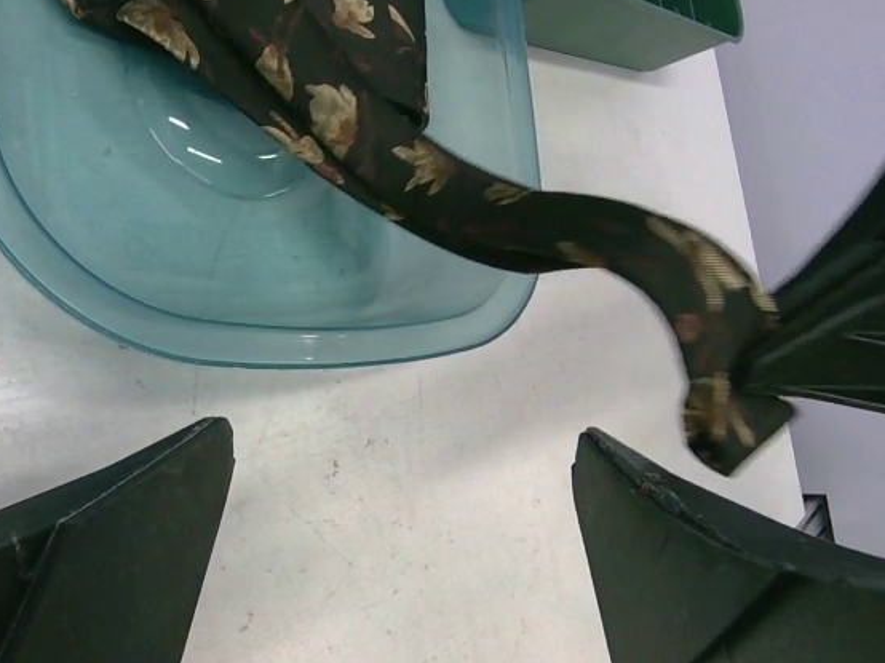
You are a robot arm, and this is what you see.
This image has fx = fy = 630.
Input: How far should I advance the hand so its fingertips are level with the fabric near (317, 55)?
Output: 17.2 cm
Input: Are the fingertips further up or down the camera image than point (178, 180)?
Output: down
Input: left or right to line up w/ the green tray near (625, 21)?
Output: right
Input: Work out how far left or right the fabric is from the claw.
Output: left 3.9 cm
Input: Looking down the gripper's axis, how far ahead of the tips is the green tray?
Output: 39.5 cm
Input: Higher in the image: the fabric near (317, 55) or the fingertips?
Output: the fabric near (317, 55)
